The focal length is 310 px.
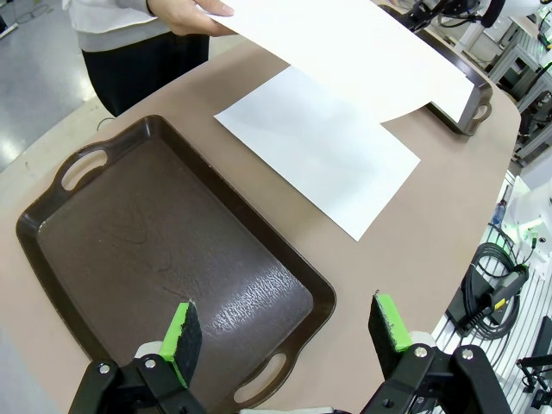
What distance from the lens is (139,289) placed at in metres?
0.37

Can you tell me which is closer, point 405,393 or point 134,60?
point 405,393

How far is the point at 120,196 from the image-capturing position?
16.02 inches

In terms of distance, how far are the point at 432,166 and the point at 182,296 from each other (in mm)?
477

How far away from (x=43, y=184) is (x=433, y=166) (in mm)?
669

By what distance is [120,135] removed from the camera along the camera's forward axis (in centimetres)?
41.8

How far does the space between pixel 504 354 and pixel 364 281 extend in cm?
50.9

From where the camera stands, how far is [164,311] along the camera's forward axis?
0.36 m

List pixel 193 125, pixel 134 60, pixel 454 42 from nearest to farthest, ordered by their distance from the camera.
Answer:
pixel 193 125 → pixel 134 60 → pixel 454 42

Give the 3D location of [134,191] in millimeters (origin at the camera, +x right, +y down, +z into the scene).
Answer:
(-202, -29, 413)

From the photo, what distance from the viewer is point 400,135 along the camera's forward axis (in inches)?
21.23

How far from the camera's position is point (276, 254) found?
0.41 m

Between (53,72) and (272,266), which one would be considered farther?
(53,72)

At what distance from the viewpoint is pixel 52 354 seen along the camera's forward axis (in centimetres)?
31.3

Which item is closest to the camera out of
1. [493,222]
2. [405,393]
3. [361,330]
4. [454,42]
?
[405,393]

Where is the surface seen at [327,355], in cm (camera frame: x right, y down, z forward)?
(6.8, 19.0, 37.7)

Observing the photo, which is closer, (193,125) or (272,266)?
(272,266)

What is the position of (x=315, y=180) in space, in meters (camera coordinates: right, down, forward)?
(0.060, -0.047, 0.471)

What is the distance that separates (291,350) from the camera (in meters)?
0.35

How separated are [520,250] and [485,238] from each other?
5.51 inches

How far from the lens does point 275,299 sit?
391mm

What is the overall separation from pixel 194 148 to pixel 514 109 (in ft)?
2.85

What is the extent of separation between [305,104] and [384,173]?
18.1cm
